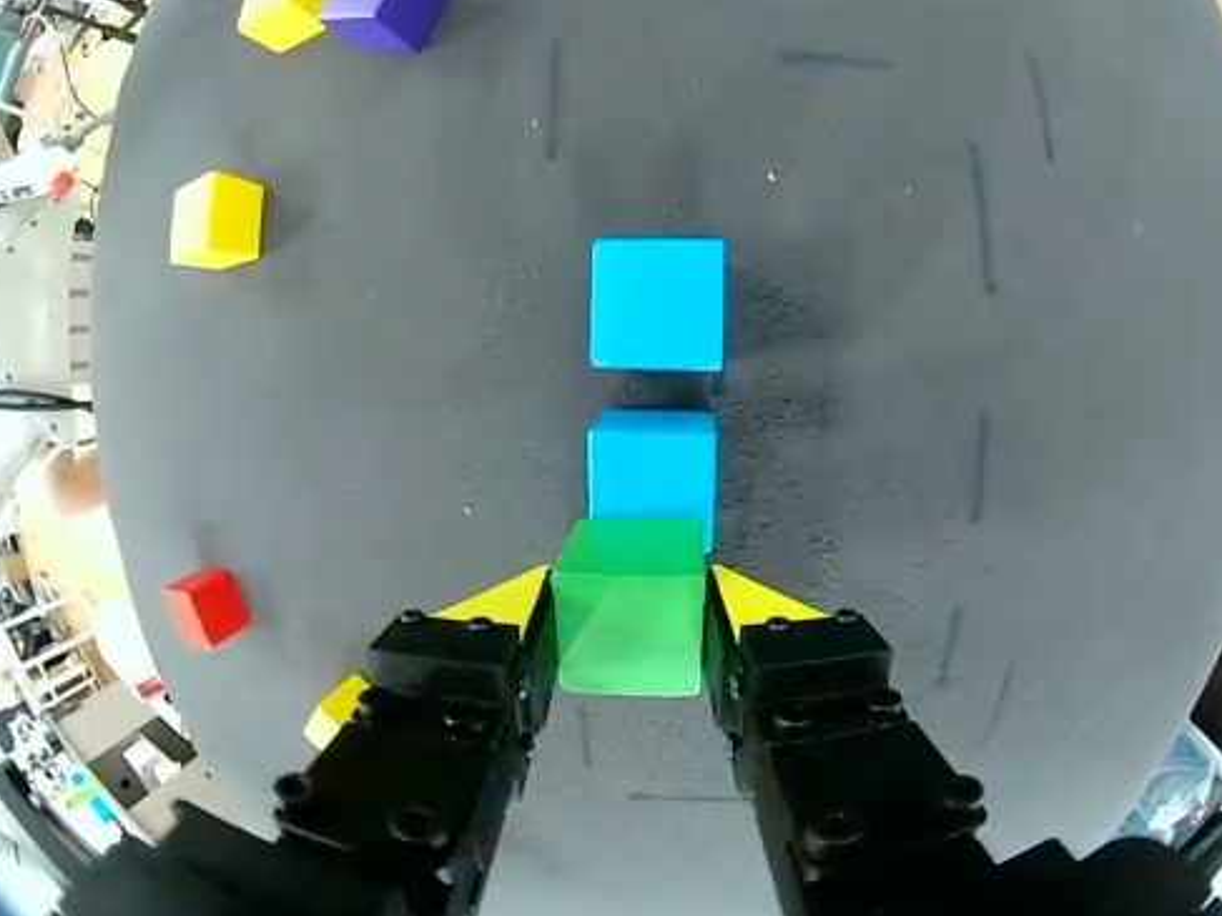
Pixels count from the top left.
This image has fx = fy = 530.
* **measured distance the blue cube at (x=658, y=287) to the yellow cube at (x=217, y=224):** 164 millimetres.
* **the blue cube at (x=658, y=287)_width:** 29 millimetres.
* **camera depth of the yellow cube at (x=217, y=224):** 138 millimetres.
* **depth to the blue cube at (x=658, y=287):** 118 millimetres.
